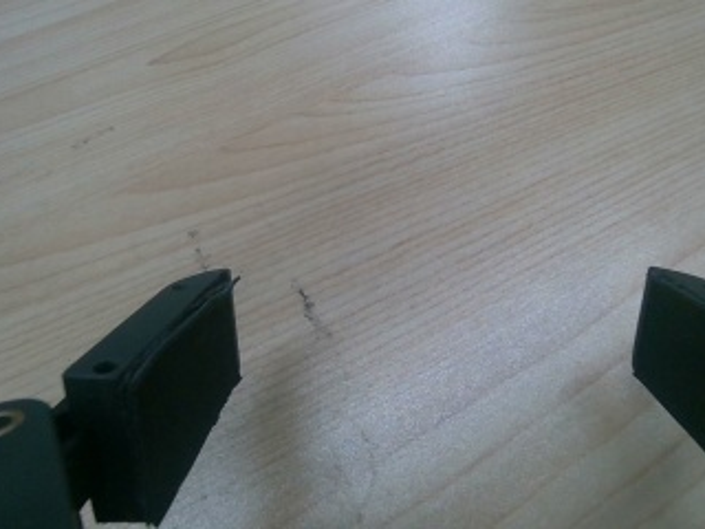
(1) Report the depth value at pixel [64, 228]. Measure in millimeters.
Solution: About 146 millimeters from the camera.
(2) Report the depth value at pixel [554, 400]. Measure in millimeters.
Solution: About 105 millimeters from the camera.
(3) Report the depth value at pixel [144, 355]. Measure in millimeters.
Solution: About 67 millimeters from the camera.
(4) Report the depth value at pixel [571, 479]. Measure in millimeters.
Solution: About 97 millimeters from the camera.
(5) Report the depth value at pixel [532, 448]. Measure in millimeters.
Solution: About 101 millimeters from the camera.
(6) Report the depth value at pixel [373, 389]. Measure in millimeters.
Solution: About 112 millimeters from the camera.
